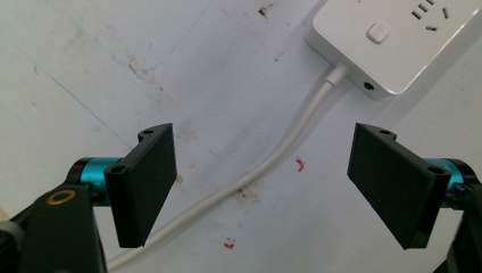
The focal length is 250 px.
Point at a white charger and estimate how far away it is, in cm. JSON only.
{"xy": [399, 40], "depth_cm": 17.7}
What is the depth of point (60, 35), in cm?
22.4
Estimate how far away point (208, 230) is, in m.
0.221
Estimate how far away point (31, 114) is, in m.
0.229
